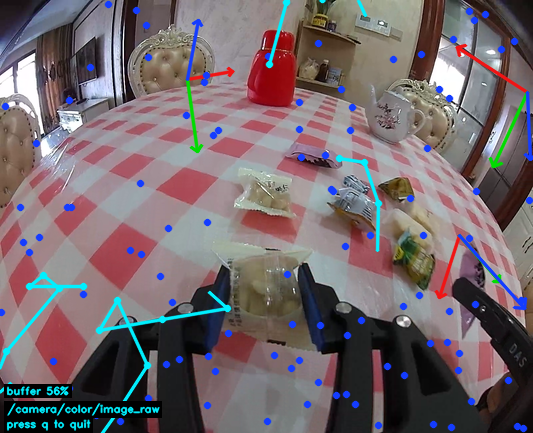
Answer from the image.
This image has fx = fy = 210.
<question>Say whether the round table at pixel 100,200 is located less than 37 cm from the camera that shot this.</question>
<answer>yes</answer>
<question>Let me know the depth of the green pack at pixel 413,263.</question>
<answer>Estimated at 16.8 cm.</answer>
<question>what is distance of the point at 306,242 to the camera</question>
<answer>Roughly 19.3 cm from the viewpoint.</answer>
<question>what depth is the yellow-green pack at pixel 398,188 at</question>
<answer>24.9 cm from the camera.</answer>
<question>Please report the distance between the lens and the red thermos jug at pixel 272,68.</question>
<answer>That's 43.7 cm.</answer>
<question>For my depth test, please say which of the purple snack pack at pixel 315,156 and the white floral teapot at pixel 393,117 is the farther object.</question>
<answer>The white floral teapot, it's more distant.</answer>
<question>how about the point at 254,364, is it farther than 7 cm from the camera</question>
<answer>yes</answer>
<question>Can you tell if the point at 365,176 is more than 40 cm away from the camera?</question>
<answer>no</answer>
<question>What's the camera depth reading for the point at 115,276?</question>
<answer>13.6 cm.</answer>
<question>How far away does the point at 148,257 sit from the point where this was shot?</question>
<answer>The camera is 15.6 cm from the point at 148,257.</answer>
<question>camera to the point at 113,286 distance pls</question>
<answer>Its depth is about 12.8 cm.</answer>
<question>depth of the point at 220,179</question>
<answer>Somewhere near 24.4 cm.</answer>
